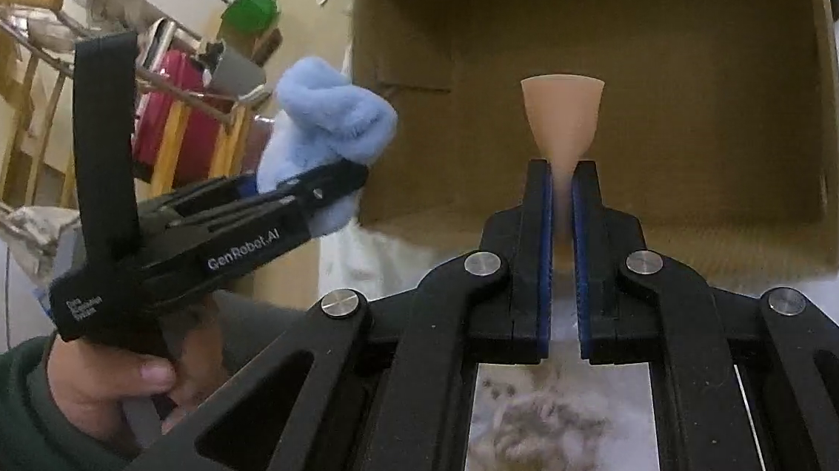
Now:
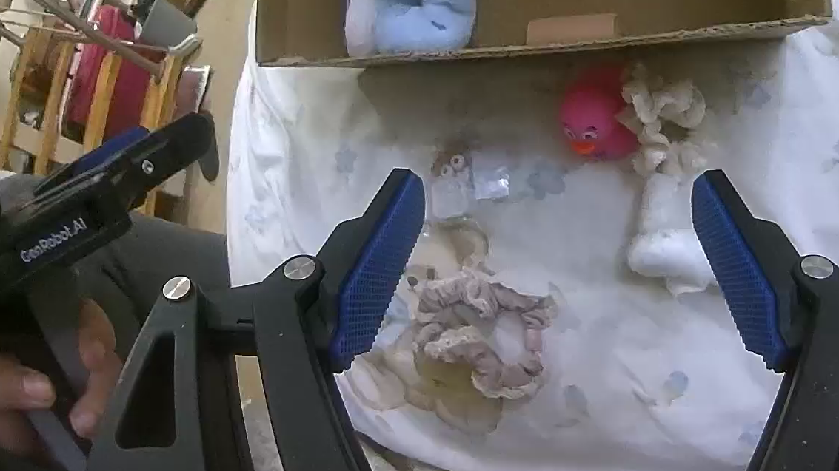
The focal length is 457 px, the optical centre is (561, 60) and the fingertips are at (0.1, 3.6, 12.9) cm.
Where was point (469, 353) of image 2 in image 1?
[541, 456]
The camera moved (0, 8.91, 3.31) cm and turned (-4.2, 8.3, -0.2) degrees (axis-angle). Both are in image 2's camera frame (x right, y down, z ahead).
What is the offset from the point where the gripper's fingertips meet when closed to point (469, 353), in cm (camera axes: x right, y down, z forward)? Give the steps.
In image 1: (541, 456)
Lens distortion: too large to triangulate
Depth ≈ 18.0 cm
Right of the camera ≈ -4.4 cm
Down from the camera ≈ 13.8 cm
From the fingertips = (right, down, depth) − fingertips = (-4.4, 13.8, 18.0) − (0.1, 3.6, 12.9) = (-4.5, 10.2, 5.1) cm
Would the fingertips close on that exact spot? no
